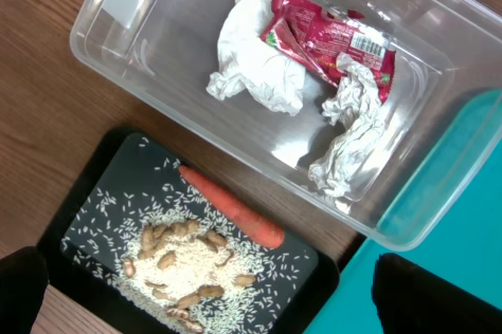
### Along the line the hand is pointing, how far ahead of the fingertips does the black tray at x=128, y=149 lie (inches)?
10.3

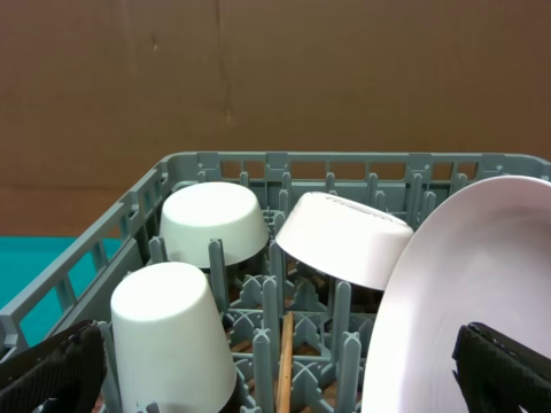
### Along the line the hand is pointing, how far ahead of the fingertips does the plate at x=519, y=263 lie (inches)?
3.0

